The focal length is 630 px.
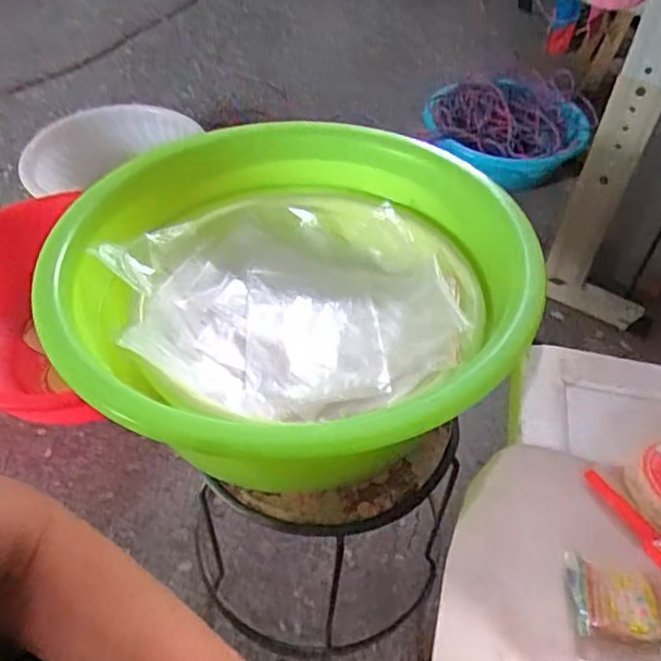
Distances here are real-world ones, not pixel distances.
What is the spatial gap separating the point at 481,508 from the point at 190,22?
202.2cm

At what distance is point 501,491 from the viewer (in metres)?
0.458

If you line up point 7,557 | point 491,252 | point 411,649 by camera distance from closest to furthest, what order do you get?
point 7,557, point 491,252, point 411,649

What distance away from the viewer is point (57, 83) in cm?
168.6

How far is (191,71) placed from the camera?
1.851 m

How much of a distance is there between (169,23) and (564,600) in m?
2.141

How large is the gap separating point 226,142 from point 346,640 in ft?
2.113

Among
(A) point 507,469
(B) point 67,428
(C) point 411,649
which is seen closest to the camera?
(A) point 507,469

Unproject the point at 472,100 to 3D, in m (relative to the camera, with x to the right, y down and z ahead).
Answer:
(0.359, -0.583, 1.605)

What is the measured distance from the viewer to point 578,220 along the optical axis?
3.792 feet

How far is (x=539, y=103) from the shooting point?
168.5 centimetres

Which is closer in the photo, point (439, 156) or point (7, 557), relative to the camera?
point (7, 557)

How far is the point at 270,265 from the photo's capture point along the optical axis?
0.742 m

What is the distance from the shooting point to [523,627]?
0.384m

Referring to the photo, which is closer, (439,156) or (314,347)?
(314,347)

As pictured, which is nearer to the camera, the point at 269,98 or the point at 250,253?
the point at 250,253

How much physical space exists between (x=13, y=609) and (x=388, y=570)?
60.5 centimetres

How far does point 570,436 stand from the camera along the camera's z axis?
20.10 inches

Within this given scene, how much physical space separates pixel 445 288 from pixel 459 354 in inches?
3.56

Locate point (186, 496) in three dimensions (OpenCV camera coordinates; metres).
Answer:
(-0.214, 0.246, 0.940)

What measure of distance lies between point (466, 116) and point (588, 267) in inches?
21.79

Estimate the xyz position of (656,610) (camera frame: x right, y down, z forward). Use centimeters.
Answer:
(20.0, 17.2, 38.8)

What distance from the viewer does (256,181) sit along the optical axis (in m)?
0.781
